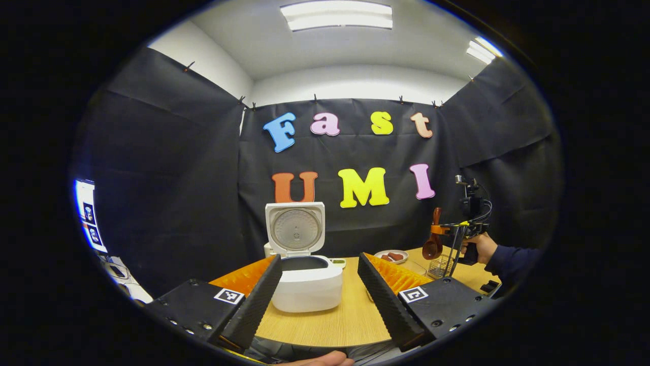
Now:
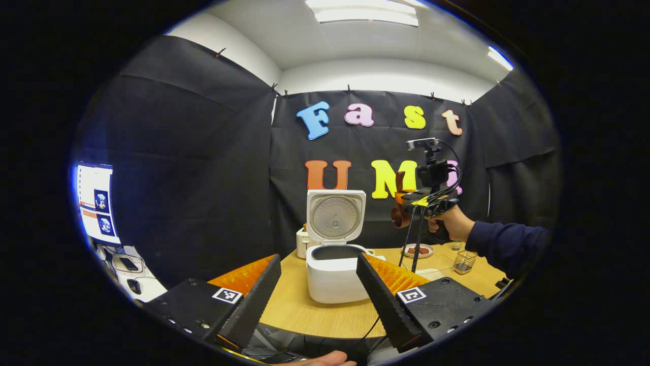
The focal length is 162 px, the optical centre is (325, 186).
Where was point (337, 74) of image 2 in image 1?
[306, 84]
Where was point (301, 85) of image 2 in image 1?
[270, 97]
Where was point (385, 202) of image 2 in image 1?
[353, 211]
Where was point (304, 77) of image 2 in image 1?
[274, 88]
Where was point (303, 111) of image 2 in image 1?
[270, 123]
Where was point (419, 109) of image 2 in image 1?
[386, 114]
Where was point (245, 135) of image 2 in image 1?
[213, 150]
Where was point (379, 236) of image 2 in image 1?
[348, 244]
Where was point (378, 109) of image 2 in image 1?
[344, 117]
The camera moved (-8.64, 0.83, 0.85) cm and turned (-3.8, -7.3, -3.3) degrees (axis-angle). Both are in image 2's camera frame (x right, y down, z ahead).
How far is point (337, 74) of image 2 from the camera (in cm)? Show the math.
In image 1: (306, 84)
Lens distortion: too large to triangulate
Estimated depth ≈ 155.7 cm
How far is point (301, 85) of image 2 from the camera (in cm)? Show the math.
In image 1: (270, 97)
Lens distortion: too large to triangulate
Estimated depth ≈ 162.9 cm
